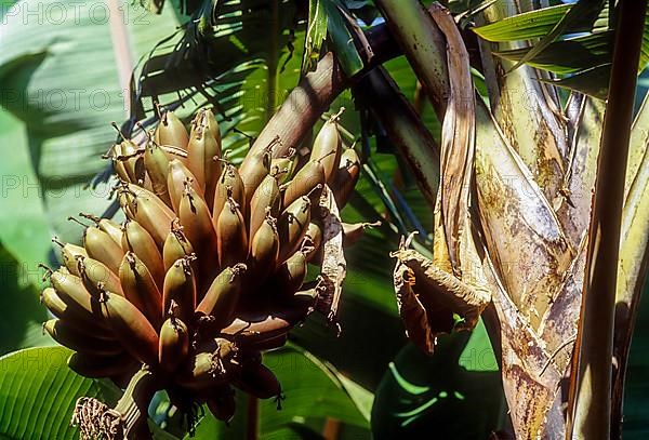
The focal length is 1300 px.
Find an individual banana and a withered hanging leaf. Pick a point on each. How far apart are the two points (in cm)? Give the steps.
Individual banana: at (206, 152), depth ≈ 173.9 cm
Withered hanging leaf: at (331, 258), depth ≈ 173.8 cm
Offset in the image plane ≈ 22.0 cm
Depth offset = 173.9 - 173.8 = 0.1 cm
Straight-line distance = √(offset in the image plane² + depth offset²) = √(22.0² + 0.1²) = 22.0 cm
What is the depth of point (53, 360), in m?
2.08
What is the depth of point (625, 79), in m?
1.51
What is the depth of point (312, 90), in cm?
183.9
